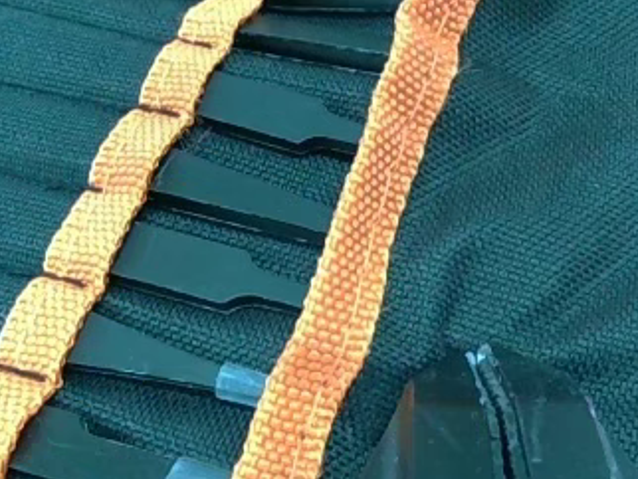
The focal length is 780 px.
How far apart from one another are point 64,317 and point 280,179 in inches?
1.40

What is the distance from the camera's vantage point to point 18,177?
0.407 ft

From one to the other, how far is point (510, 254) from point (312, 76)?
0.153ft

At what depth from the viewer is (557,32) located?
0.402ft

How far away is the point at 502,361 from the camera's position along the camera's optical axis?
0.289 ft

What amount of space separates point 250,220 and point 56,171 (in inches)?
1.26

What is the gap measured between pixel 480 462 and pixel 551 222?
4.8cm

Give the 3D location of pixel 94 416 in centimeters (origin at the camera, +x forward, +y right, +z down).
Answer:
(10.0, -2.8, 2.2)

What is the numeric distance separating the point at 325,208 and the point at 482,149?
2.4 centimetres

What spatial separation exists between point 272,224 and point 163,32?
0.046 meters

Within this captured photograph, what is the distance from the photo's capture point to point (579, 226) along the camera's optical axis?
0.105m

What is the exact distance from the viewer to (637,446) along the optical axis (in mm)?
89

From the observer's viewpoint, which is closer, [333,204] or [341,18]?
[333,204]

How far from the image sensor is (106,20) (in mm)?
141

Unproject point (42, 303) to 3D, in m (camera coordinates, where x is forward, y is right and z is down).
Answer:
(0.110, -0.037, 0.009)

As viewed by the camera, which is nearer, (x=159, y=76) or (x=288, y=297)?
(x=288, y=297)

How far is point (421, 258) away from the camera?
10.2 centimetres

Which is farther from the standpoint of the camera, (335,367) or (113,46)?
(113,46)

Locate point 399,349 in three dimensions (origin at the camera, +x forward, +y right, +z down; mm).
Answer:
(96, 10, 14)

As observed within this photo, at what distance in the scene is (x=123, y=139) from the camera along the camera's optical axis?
0.409 feet

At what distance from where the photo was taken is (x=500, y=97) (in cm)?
11.6
